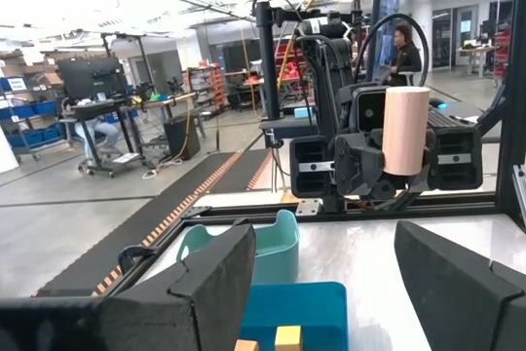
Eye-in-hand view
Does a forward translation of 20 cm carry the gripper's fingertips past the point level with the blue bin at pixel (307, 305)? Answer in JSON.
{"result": false}
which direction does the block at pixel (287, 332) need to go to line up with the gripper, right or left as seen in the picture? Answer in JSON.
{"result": "right"}
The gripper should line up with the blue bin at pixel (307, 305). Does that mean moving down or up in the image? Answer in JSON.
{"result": "down"}
